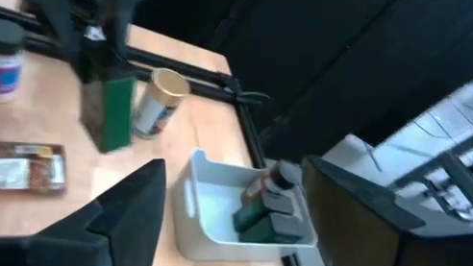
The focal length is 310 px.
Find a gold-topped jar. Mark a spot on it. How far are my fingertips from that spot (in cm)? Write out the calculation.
Where the fingertips would meet: at (231, 169), depth ≈ 10.9 cm
Gold-topped jar: at (161, 97), depth ≈ 45.5 cm
Ahead = object depth − fingertip depth = 45.5 − 10.9 = 34.6 cm
Right of the fingertips ≈ -6.8 cm
Down from the fingertips ≈ -4.7 cm
Distance = √(ahead² + right² + down²) = √(34.6² + (-6.8)² + (-4.7)²) = 35.6 cm
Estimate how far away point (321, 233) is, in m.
0.09
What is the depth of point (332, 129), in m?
1.89
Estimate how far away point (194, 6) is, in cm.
130.3
